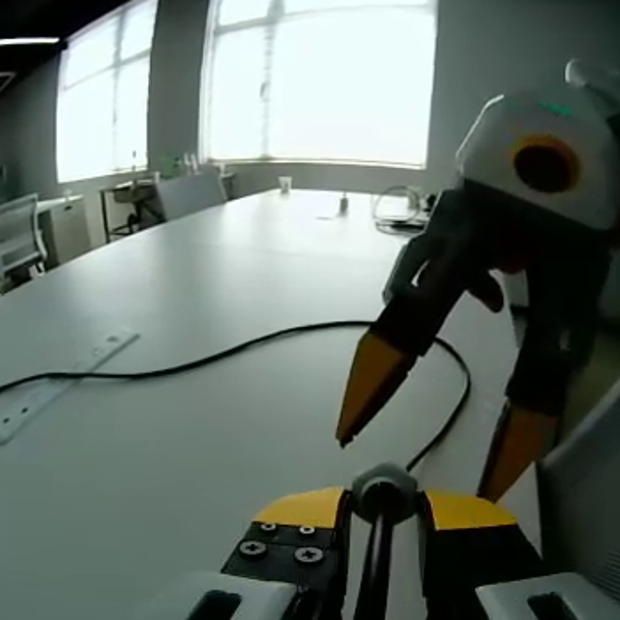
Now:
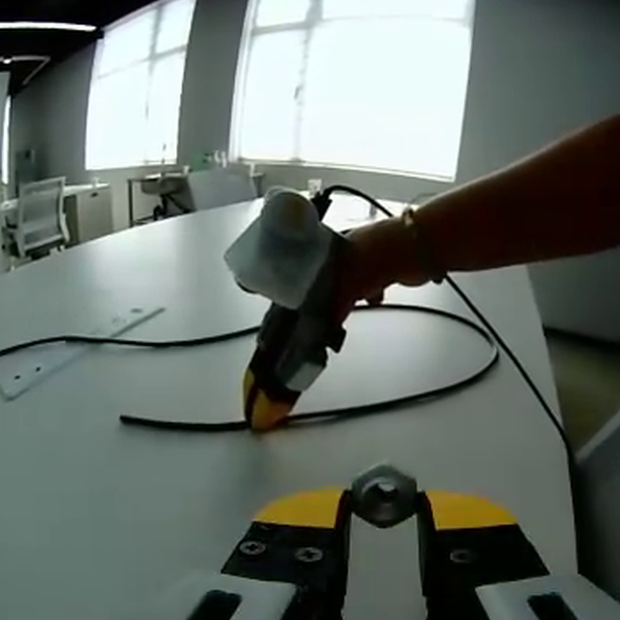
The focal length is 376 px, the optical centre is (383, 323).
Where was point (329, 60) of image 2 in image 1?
[293, 55]
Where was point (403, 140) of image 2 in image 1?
[372, 130]
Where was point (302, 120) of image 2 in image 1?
[270, 117]
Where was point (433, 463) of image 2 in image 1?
hidden
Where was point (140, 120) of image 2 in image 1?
[109, 129]
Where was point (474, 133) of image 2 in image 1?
[443, 119]
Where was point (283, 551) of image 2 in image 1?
on the gripper
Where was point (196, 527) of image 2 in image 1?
[187, 556]
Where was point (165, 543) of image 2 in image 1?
[161, 573]
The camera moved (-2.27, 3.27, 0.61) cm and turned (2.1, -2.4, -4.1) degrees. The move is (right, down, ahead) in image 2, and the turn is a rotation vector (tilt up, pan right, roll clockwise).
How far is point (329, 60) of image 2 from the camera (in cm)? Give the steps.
Match in image 1: (293, 55)
Lens distortion: too large to triangulate
Depth ~ 224.5 cm
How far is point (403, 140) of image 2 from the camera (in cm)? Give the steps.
Match in image 1: (372, 130)
Lens distortion: too large to triangulate
Depth ~ 232.4 cm
